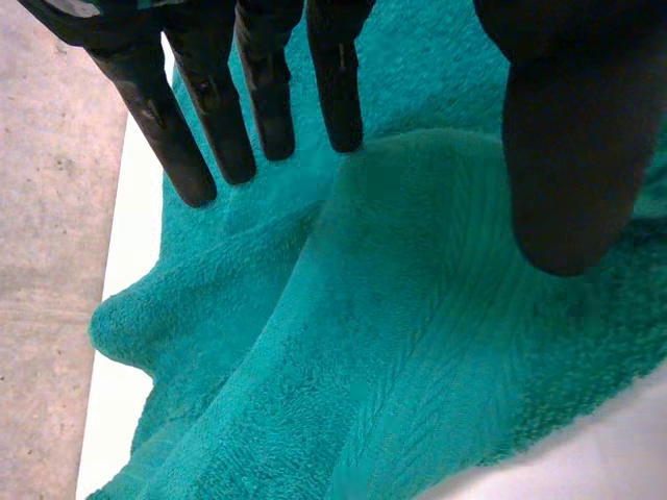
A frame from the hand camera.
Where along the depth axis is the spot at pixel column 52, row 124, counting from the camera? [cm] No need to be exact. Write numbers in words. fifty-eight centimetres
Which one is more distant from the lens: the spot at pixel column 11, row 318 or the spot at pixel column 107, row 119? the spot at pixel column 107, row 119
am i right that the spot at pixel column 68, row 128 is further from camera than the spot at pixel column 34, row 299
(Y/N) Y
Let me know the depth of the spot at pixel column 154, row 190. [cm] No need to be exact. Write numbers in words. forty-five centimetres
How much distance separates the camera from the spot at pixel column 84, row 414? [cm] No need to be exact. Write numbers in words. forty-nine centimetres
